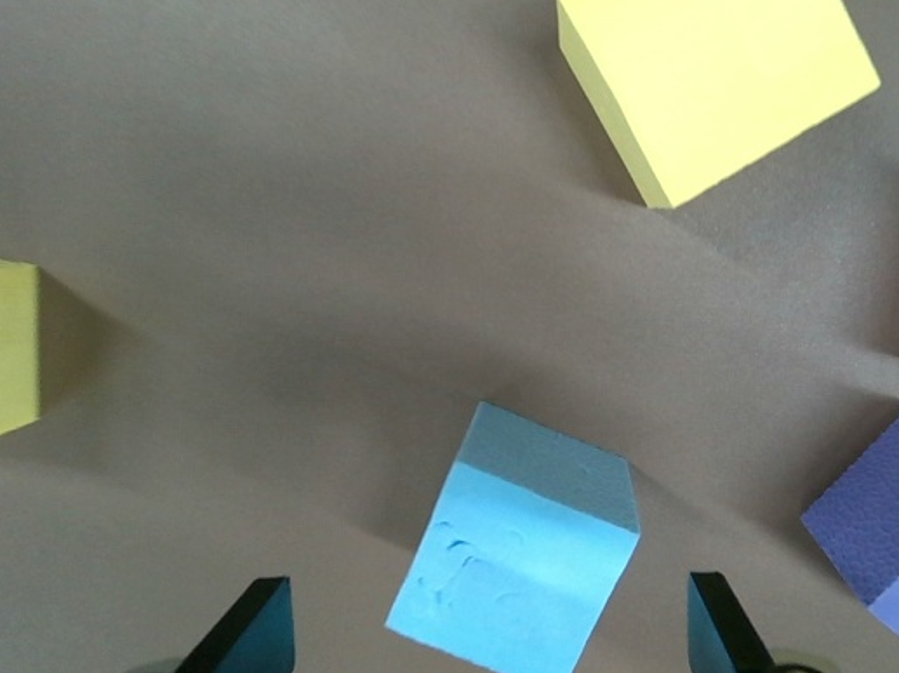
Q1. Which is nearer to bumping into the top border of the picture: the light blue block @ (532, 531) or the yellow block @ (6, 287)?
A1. the yellow block

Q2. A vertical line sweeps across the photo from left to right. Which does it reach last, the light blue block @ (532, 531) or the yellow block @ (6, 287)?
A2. the light blue block

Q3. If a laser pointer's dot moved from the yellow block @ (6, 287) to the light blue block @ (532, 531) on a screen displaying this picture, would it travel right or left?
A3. right

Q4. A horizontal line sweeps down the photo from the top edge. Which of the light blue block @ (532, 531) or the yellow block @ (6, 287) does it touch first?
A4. the yellow block

